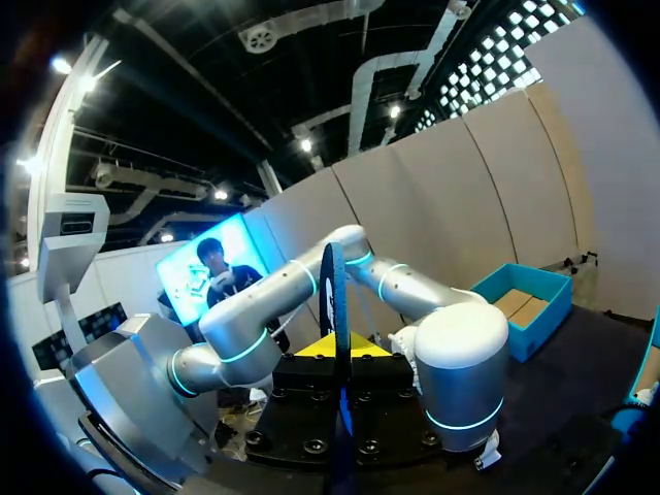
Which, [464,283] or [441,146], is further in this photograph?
[464,283]

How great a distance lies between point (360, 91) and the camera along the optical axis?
372.9cm

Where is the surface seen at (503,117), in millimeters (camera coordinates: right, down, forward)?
(1452, -1246, 1279)

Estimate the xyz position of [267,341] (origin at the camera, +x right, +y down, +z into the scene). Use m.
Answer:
(-0.152, 0.175, 0.385)

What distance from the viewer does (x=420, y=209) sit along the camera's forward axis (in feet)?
6.35

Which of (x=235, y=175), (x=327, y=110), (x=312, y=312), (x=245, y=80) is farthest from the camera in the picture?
(x=235, y=175)

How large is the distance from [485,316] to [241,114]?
193.31 inches

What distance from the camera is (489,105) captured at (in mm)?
1335

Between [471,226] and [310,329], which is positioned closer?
[471,226]

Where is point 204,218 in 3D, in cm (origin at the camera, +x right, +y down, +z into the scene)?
(-396.2, -100.2, 517.5)

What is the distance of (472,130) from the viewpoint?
159.7cm

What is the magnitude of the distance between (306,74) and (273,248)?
355.1 cm

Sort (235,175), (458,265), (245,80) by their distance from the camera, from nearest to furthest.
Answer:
(458,265) → (245,80) → (235,175)

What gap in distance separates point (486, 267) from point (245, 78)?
4638 mm

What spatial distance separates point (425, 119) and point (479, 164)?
4.08 m

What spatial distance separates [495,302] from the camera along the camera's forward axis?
0.78 m

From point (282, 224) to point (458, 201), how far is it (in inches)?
67.52

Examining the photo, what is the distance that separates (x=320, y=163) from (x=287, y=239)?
4.24 metres

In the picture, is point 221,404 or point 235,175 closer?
point 221,404

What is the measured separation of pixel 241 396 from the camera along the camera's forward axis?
6.665ft

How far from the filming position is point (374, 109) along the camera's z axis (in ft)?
15.44

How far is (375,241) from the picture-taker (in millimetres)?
1977

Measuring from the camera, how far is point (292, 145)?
4.92m
